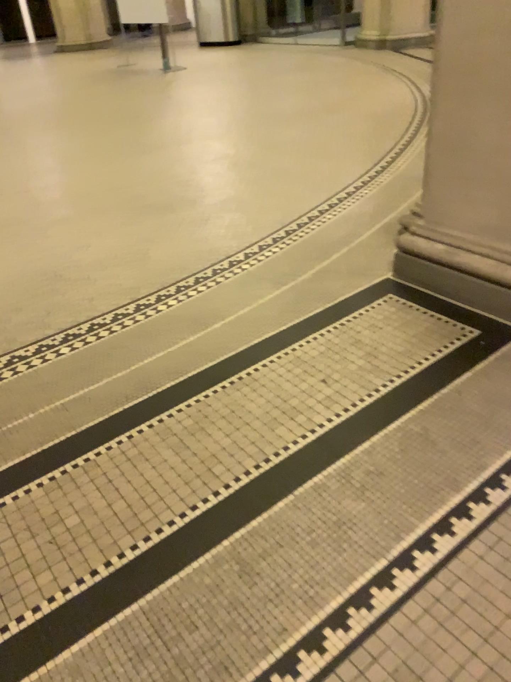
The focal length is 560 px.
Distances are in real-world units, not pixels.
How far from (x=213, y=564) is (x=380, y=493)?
527 mm

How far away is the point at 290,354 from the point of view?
2.29 meters

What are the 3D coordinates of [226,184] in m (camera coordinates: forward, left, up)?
(4.27, 0.21, 1.14)

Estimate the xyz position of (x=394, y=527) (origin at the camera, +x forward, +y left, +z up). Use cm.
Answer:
(154, -38, -53)

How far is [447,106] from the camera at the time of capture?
7.51 ft

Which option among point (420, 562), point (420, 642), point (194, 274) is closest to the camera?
point (420, 642)

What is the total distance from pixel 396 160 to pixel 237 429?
3.26 meters

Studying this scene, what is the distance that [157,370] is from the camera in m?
2.27

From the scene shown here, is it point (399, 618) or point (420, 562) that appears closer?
point (399, 618)

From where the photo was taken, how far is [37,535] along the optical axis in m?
1.62

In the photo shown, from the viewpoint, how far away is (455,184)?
2412mm

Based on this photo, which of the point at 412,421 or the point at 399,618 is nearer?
the point at 399,618

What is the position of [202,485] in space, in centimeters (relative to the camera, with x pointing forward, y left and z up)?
(173, 16, -47)

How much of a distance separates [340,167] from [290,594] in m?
3.61

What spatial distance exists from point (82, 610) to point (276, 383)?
103 centimetres

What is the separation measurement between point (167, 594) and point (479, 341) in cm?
153

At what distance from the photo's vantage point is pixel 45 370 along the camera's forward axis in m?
2.33

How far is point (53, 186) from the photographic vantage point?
179 inches

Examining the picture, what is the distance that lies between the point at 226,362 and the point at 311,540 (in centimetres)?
91

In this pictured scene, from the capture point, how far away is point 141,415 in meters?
2.03

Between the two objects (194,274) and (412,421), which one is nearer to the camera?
(412,421)

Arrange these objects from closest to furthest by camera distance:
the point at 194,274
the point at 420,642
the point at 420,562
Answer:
the point at 420,642 < the point at 420,562 < the point at 194,274

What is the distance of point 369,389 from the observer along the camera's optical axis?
206 centimetres
